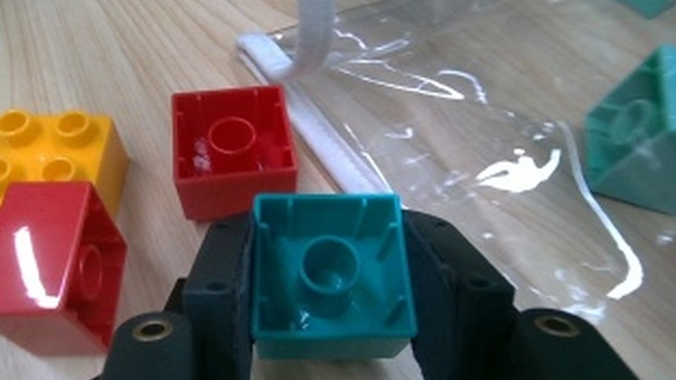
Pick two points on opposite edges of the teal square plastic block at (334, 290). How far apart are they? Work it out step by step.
Real span ≈ 3.0 cm
Opposite edges: (334, 195), (334, 357)
Span in the image = 357 − 195 = 162 px
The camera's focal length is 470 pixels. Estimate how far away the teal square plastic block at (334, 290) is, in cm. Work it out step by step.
Distance from the camera = focal length × real span / span in the image = 470 × 3.0 / 162 = 8.7 cm
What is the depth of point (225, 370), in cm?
7.0
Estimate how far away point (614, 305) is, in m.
0.126
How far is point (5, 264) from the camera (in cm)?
9.5
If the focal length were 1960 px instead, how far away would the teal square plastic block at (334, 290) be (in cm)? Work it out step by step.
Distance from the camera = focal length × real span / span in the image = 1960 × 3.0 / 162 = 36.3 cm
